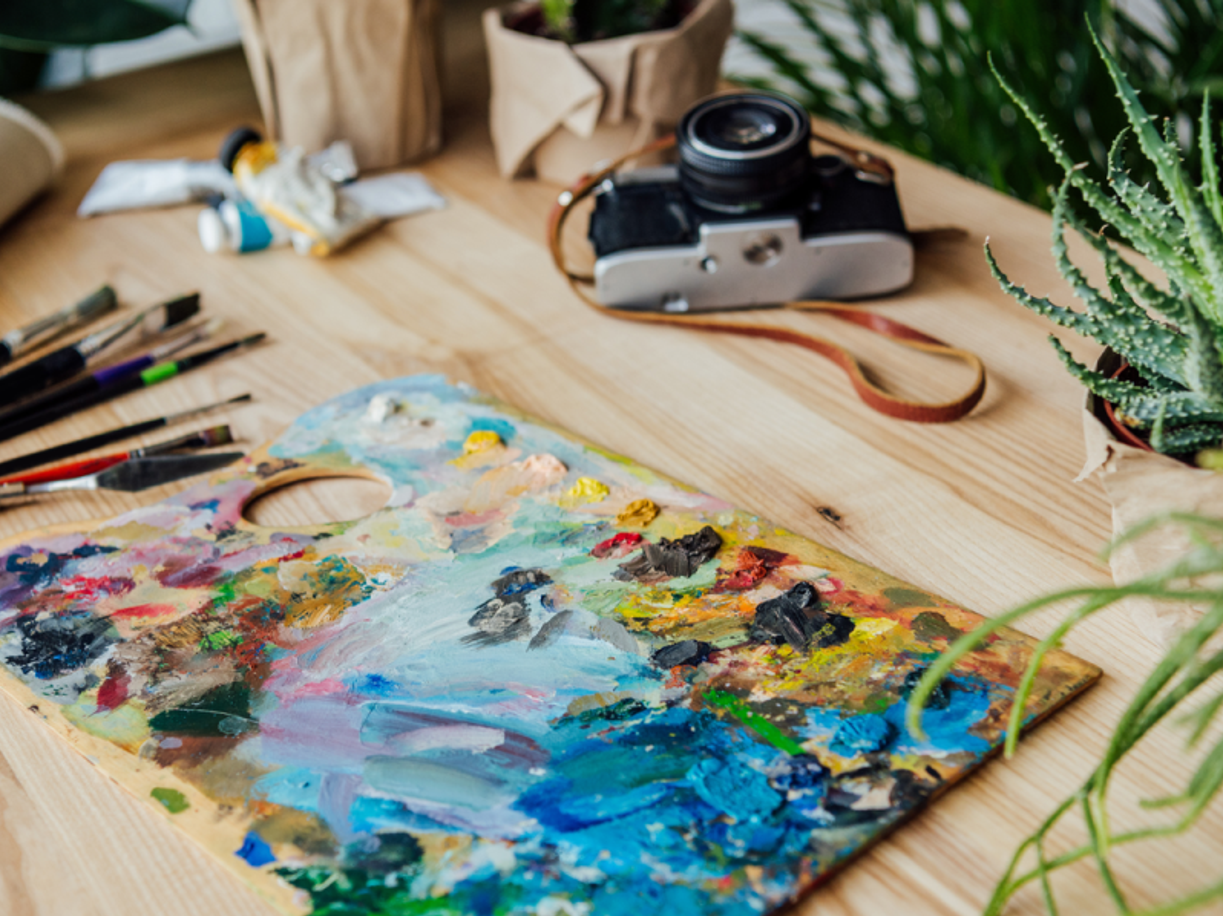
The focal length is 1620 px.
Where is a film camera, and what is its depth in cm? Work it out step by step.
Position in the image: (747, 218)
Edges: (589, 224), (898, 210)
Span in pixels = √((898 − 589)² + (224 − 210)²) = 309 px
Actual span ≈ 13.5 cm
Depth = focal length × actual span / span in pixels = 1620 × 13.5 / 309 = 70.8 cm
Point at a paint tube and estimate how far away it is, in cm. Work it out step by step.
Position in the image: (154, 184)
Edges: (83, 195), (229, 173)
Span in pixels = √((229 − 83)² + (195 − 173)²) = 148 px
Actual span ≈ 7.8 cm
Depth = focal length × actual span / span in pixels = 1620 × 7.8 / 148 = 85.4 cm
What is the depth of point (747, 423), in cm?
65.3
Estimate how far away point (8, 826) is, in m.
0.509
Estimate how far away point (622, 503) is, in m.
0.601
